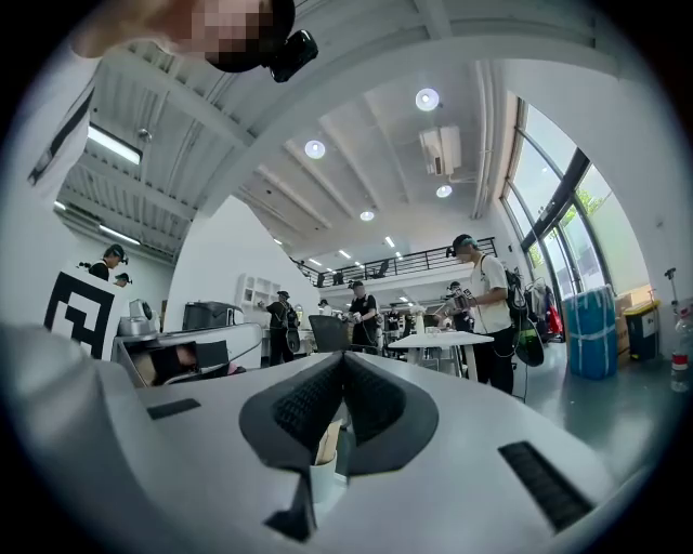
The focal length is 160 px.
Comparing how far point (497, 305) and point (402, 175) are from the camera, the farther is point (402, 175).
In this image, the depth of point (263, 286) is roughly 3.52 metres.
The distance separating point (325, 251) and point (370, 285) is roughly 2.97 metres.
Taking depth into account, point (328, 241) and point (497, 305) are 7.38 metres apart.
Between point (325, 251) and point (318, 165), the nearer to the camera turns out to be point (318, 165).
